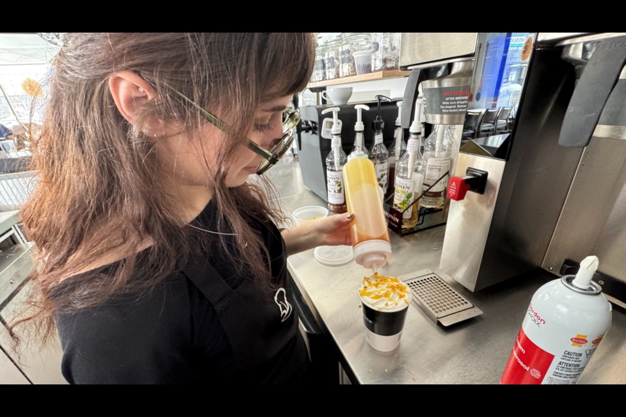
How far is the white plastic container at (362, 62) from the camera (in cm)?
127.1
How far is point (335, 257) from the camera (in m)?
0.933
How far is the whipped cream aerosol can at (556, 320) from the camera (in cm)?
37.6
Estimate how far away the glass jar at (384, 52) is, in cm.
116.4
